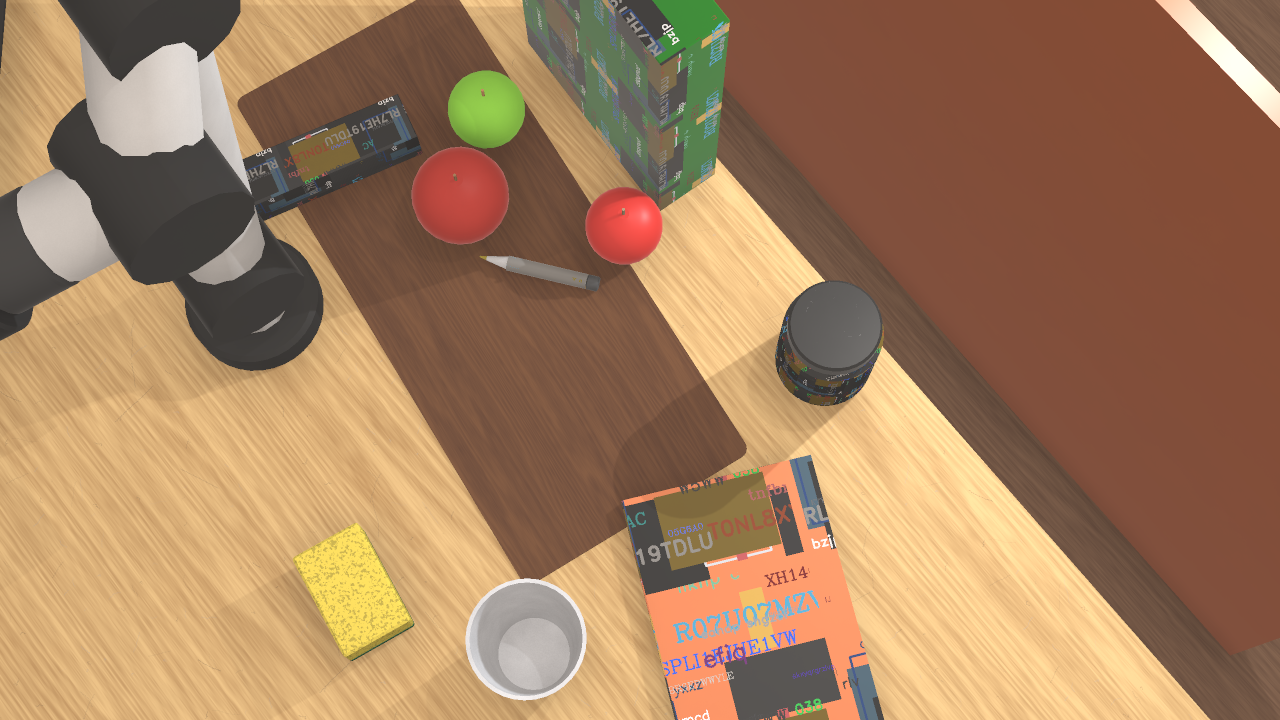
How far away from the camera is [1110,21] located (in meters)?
1.504

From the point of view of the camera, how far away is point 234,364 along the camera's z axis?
149.0 centimetres

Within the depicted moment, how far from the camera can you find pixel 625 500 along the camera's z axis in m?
1.465

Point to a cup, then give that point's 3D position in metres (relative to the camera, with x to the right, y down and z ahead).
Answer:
(526,639), at (-0.089, 0.220, 1.443)

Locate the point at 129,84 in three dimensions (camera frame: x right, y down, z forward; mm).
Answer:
(-279, -151, 1003)

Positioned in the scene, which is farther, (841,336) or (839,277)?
(839,277)

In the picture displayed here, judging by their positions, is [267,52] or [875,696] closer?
[875,696]

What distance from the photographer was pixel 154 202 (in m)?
1.014

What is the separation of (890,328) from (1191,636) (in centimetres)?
53.5

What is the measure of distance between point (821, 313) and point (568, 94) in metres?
0.319

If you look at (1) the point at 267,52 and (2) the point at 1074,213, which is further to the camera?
(2) the point at 1074,213

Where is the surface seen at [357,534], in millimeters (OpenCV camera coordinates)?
(-221, 136, 1435)

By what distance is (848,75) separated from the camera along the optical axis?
206.5cm

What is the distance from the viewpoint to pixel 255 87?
61.90 inches

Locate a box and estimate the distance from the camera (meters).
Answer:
(331, 157), 1.512 meters

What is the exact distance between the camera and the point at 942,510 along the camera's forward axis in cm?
147.3

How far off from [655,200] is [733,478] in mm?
242

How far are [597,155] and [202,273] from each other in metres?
0.371

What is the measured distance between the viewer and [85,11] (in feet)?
3.205
